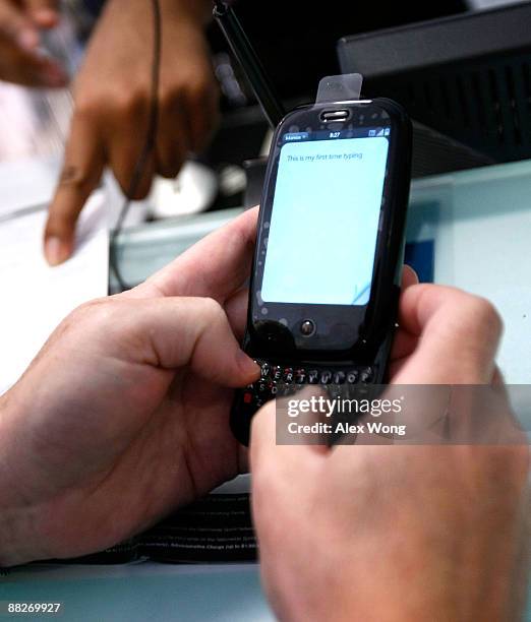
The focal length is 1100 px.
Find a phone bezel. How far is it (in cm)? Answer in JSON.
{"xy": [388, 247], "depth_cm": 39.0}
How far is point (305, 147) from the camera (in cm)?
42.2
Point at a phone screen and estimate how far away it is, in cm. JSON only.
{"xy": [326, 218], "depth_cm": 40.7}
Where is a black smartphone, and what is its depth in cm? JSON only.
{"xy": [329, 251], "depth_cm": 40.3}
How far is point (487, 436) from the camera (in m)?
0.335
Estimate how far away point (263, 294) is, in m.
0.408
